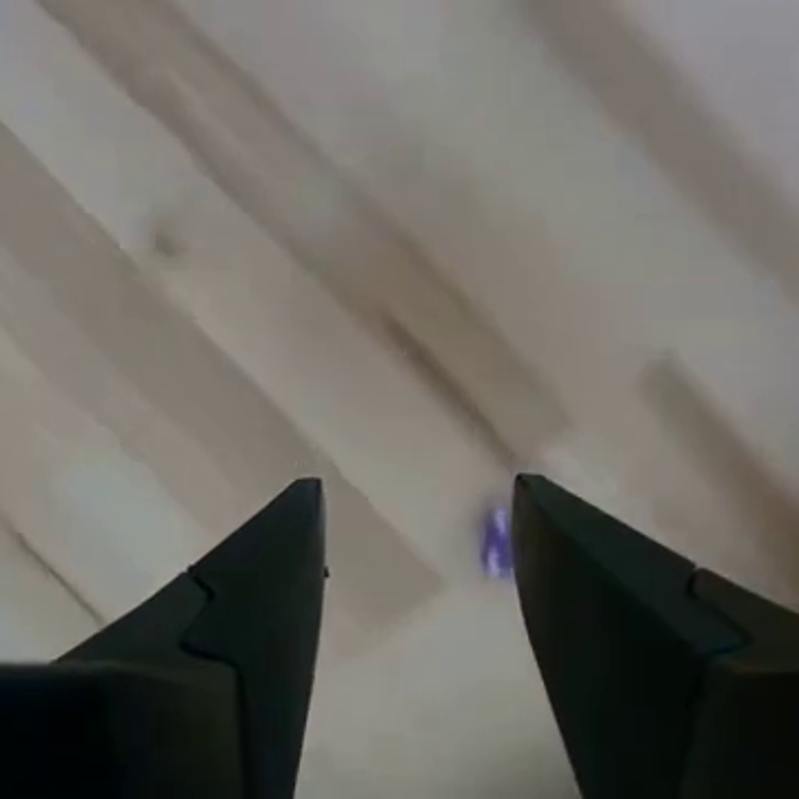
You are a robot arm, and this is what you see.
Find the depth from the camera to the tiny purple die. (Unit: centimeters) About 20.7 centimeters.
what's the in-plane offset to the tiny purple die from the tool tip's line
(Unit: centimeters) Right by 2.5 centimeters; down by 6.1 centimeters.
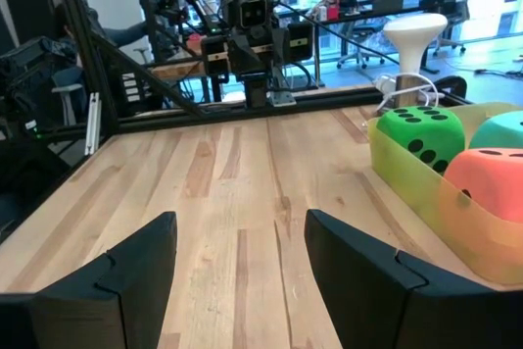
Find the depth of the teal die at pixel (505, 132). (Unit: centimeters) About 32.5 centimeters.
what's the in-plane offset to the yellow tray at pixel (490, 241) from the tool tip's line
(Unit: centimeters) Right by 20.0 centimeters; down by 7.8 centimeters.
